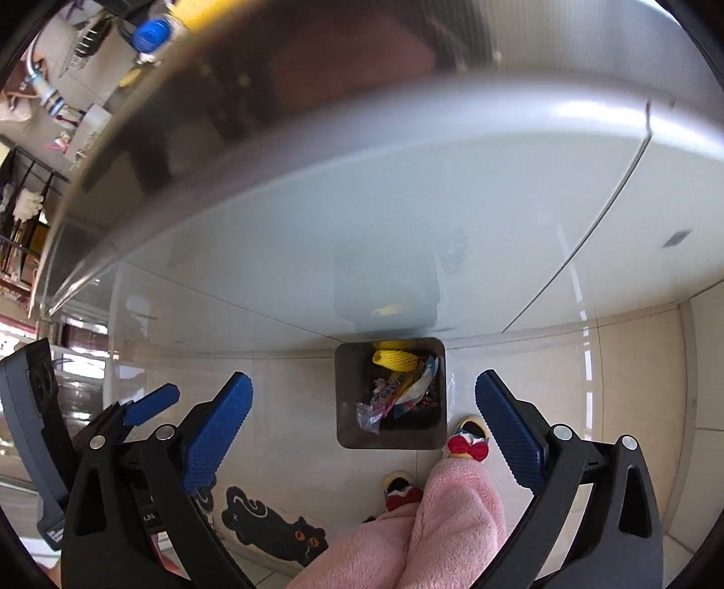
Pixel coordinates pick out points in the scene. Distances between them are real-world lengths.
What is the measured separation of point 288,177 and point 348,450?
0.825 meters

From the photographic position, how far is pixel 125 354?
992 mm

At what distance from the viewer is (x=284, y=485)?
78.4cm

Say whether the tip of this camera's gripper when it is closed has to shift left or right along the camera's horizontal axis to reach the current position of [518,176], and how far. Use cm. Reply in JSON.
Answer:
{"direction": "right", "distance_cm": 7.3}

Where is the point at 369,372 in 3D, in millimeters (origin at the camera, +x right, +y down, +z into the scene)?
(18, 160, 582)

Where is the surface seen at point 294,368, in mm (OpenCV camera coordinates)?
(-221, 233, 876)

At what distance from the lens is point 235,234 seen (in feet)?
0.505

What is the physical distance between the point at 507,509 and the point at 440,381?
0.552m

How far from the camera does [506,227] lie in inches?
6.09

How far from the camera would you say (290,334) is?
556mm

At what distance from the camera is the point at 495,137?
8.4 cm

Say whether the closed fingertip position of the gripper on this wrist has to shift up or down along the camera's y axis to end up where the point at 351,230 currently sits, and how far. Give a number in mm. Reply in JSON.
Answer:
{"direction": "up", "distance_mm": 75}

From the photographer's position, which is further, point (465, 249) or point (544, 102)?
point (465, 249)

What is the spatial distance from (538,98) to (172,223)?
19.2 centimetres

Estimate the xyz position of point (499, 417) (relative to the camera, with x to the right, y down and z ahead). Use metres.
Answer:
(0.052, 0.045, 0.089)

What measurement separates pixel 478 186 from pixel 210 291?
0.848 ft

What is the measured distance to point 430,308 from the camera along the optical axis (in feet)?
1.173

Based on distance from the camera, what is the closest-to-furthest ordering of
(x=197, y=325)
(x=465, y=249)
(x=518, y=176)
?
1. (x=518, y=176)
2. (x=465, y=249)
3. (x=197, y=325)

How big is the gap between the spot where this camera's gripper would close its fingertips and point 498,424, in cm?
6.6

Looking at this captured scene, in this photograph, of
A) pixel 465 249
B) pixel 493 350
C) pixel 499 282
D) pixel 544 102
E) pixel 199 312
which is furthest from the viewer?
pixel 493 350

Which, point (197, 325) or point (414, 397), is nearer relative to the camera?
point (197, 325)

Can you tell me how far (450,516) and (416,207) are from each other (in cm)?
53.0

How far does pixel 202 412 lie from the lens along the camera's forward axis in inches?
3.03

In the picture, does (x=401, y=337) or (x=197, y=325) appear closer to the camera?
(x=197, y=325)

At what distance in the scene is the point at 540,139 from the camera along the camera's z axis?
0.080m

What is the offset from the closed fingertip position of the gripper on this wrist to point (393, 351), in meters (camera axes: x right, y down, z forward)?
(0.064, 0.072, 0.423)

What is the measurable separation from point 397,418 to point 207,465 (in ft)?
1.822
